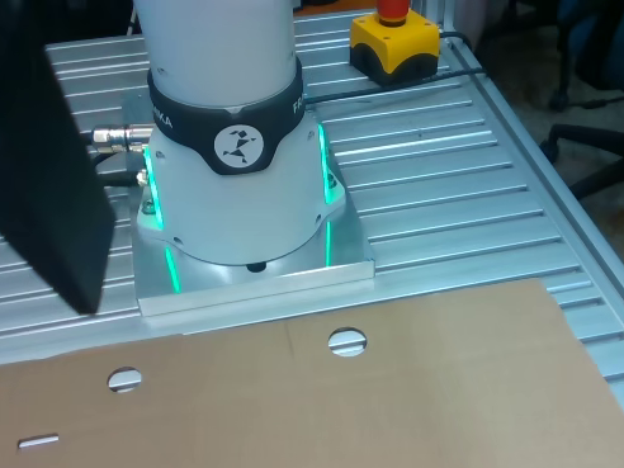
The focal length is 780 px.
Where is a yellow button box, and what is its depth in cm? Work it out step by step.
Location: (395, 43)
Edge pixels: (350, 42), (439, 42)
Apparent size = 439 - 350 = 89 px
Actual size ≈ 10.5 cm
Depth = focal length * actual size / apparent size = 780 * 10.5 / 89 = 92.0 cm
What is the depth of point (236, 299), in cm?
65.5
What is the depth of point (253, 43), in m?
0.496
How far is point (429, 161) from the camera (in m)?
0.810
